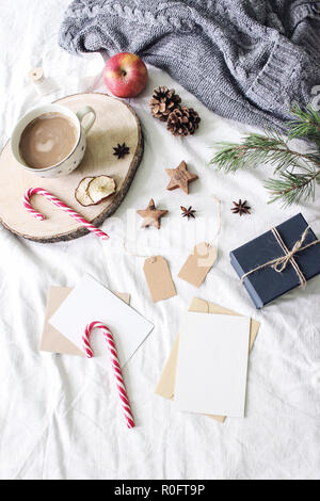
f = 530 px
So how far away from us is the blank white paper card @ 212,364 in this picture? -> About 764 millimetres.
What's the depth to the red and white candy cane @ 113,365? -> About 762 millimetres.
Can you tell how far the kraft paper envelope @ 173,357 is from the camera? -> About 770 millimetres.
